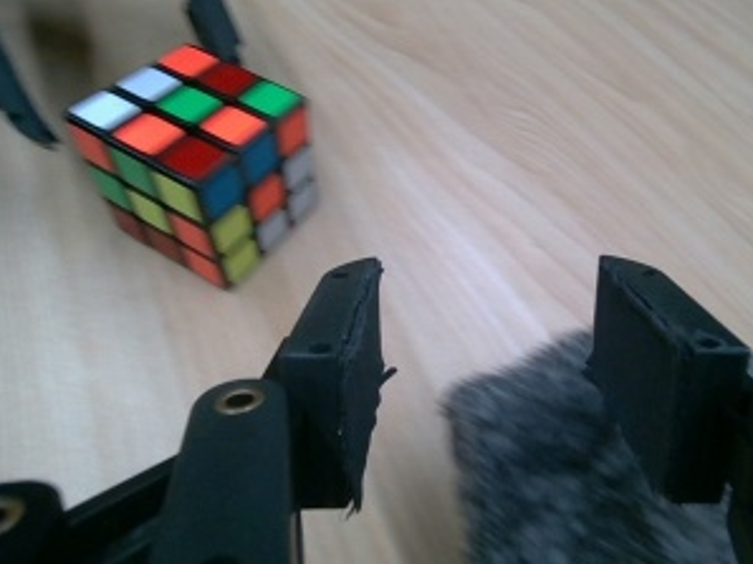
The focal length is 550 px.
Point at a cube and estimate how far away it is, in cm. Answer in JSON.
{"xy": [190, 135], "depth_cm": 17.8}
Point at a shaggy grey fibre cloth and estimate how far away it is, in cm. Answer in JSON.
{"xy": [544, 509], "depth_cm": 17.2}
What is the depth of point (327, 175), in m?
0.252
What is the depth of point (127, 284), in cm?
20.5
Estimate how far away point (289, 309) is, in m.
0.207
